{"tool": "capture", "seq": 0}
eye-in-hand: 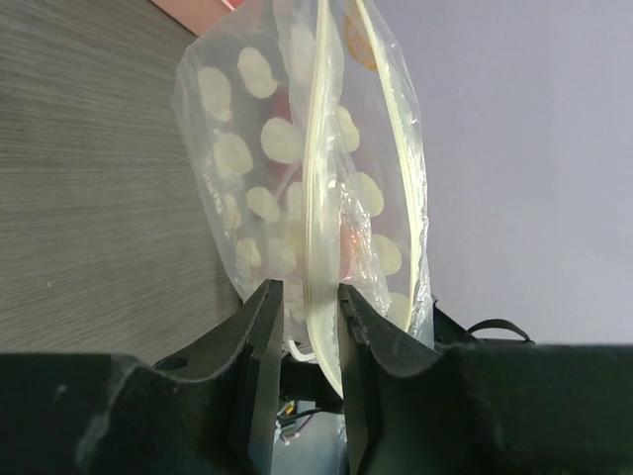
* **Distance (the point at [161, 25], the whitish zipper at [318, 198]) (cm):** 44.0
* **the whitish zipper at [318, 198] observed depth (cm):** 12.8
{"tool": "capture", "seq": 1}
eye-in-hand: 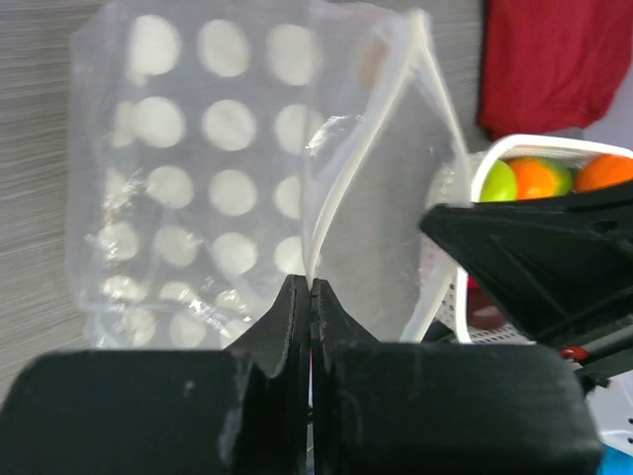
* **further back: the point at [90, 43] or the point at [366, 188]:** point at [366, 188]
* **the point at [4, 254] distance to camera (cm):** 26.4
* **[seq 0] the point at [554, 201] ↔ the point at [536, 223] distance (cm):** 5.3
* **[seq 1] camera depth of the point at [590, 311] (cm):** 16.1
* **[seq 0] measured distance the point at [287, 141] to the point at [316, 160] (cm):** 2.7
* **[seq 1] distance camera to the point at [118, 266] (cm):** 30.3
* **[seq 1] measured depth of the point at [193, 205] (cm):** 32.2
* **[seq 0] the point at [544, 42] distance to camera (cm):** 73.6
